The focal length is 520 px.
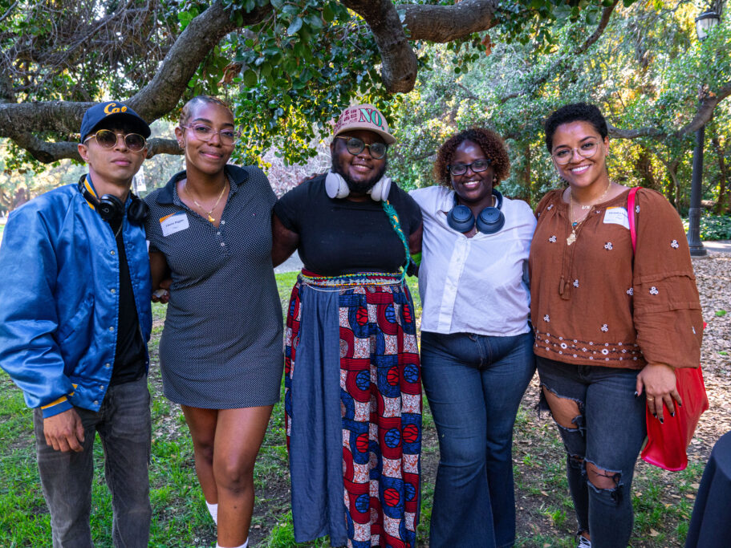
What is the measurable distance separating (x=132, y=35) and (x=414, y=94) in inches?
390

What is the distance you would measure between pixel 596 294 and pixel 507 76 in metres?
14.4

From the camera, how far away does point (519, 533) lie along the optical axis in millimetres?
3150

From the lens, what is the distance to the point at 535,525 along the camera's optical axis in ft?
10.6

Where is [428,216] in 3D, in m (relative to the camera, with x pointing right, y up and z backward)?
(0.35, 0.32, -2.90)

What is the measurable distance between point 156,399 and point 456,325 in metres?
4.07

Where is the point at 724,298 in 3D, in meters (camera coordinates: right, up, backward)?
(6.14, -0.43, -8.83)

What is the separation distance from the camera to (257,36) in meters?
3.10

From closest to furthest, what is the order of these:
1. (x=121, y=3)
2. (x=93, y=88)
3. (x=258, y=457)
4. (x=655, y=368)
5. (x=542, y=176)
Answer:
(x=655, y=368) → (x=258, y=457) → (x=121, y=3) → (x=93, y=88) → (x=542, y=176)

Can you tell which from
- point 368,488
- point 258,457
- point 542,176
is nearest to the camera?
point 368,488

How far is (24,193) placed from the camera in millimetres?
48797

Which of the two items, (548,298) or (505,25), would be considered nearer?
(548,298)

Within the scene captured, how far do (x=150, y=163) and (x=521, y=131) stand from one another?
41.8m

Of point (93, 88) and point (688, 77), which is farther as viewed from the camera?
point (688, 77)

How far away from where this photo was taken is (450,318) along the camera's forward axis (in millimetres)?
2631

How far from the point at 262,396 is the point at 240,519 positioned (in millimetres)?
616

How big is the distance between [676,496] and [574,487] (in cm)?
131

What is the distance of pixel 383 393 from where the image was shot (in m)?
2.64

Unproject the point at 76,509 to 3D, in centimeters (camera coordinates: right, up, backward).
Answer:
(-118, -97, -218)

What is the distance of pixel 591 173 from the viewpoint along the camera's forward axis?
2440 millimetres

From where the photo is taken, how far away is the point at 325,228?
2664 mm

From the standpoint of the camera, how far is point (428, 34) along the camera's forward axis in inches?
150

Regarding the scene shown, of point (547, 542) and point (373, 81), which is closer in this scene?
point (547, 542)
